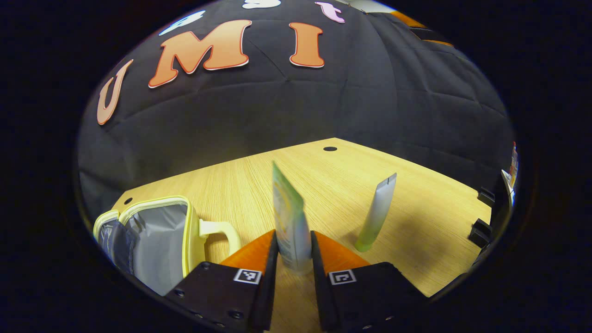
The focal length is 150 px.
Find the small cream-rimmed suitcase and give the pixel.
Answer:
[155, 236]

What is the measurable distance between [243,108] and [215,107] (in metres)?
0.102

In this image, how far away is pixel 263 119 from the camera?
20.72 inches

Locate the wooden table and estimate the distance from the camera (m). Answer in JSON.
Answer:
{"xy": [416, 194], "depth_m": 0.249}

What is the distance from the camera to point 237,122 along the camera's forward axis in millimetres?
491

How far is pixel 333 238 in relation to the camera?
19.7cm

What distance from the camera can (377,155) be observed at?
47.2cm

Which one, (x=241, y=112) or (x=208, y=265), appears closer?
(x=208, y=265)

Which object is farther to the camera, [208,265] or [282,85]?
[282,85]

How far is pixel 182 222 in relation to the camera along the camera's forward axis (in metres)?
0.200

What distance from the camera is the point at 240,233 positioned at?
22.2cm

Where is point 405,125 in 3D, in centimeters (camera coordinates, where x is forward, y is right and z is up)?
(60.2, 59.5, 27.2)

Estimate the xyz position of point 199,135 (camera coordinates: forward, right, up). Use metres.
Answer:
(0.449, -0.355, 0.141)

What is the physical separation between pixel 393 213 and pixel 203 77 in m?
0.679

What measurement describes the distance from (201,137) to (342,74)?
68.9 cm

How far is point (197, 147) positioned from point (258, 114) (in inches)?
10.76

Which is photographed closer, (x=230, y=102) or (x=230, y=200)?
(x=230, y=200)

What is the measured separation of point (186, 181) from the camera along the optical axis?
42.0 cm

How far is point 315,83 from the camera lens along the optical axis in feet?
1.714
